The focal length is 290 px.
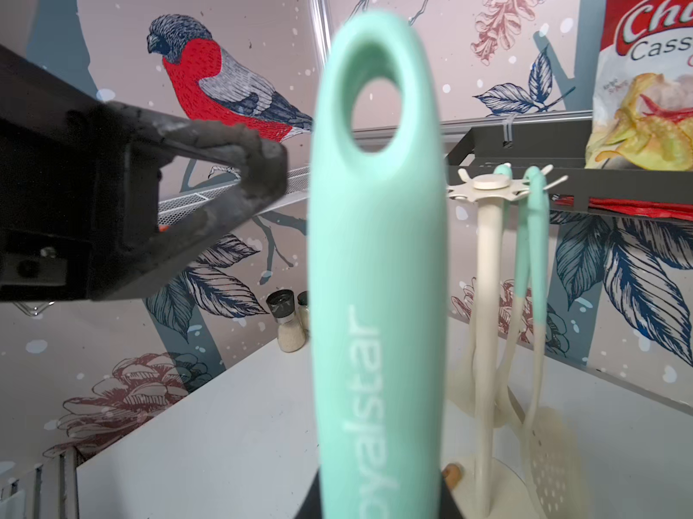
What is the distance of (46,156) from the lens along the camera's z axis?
0.104 m

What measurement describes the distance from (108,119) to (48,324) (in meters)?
0.616

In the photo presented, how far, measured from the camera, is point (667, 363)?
1.475ft

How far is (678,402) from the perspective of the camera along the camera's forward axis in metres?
0.439

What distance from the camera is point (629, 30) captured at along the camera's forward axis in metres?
0.302

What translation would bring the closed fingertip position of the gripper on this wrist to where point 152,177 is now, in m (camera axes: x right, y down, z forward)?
(-0.080, -0.078, 0.018)

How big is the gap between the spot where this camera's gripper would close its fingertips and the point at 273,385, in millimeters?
593

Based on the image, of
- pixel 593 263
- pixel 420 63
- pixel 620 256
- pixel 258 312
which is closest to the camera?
pixel 420 63

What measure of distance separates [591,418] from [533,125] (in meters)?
0.449

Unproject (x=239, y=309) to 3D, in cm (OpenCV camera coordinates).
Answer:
(-26.1, 11.6, 75.8)

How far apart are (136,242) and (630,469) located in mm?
600

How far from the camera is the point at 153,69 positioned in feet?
1.845

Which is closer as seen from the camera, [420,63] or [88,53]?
[420,63]

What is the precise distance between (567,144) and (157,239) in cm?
52.9

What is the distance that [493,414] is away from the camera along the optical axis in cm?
30.0

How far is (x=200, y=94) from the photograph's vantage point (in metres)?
0.614

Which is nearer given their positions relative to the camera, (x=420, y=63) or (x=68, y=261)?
(x=420, y=63)

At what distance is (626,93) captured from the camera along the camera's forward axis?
303 millimetres

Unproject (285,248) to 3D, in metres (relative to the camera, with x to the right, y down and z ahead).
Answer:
(-0.159, -0.028, 0.806)

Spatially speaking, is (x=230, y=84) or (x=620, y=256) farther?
(x=230, y=84)

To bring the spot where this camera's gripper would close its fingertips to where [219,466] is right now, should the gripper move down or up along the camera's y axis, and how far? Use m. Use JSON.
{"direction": "down", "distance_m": 0.267}

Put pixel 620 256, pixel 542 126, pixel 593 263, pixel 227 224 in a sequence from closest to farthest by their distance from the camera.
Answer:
pixel 227 224 → pixel 542 126 → pixel 620 256 → pixel 593 263

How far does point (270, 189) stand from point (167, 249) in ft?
0.125

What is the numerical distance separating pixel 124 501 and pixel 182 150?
613mm

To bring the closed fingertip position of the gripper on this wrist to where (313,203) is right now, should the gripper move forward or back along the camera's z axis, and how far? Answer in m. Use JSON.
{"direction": "back", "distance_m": 0.045}

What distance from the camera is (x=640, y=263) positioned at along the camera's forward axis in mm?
442

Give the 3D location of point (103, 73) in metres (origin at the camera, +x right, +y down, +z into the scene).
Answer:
(-0.402, -0.289, 0.525)
